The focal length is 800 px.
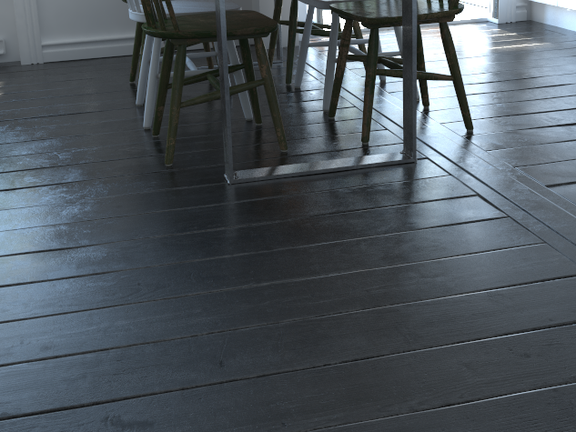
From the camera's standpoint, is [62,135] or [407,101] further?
[62,135]

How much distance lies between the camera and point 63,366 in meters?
1.56

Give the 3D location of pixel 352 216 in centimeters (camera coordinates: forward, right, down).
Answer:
(220, 17, 0)

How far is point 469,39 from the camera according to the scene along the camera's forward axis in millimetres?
4534

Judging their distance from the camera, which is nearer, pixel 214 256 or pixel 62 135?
pixel 214 256

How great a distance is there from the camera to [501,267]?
1894 mm

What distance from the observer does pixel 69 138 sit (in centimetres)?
298

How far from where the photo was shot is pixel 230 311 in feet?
5.72

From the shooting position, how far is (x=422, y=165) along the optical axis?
8.41 feet

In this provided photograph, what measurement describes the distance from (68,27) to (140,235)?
2634mm

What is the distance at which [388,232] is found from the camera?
2099mm

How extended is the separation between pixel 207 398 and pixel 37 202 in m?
1.17

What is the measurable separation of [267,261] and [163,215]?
1.41 ft

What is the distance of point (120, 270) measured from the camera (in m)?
1.94

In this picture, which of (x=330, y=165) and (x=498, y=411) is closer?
(x=498, y=411)

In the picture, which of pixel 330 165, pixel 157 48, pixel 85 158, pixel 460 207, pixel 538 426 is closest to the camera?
pixel 538 426

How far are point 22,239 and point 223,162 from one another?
30.3 inches

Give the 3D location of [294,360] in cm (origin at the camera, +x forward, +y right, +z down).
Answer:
(157, 1, 27)

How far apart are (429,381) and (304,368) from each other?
227mm

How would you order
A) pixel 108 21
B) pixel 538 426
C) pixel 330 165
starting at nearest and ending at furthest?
1. pixel 538 426
2. pixel 330 165
3. pixel 108 21

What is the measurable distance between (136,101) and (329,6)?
97 centimetres

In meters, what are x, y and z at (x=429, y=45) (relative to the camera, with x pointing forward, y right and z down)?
(4.43, 0.79, -0.95)

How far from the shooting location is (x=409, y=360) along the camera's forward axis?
5.11ft
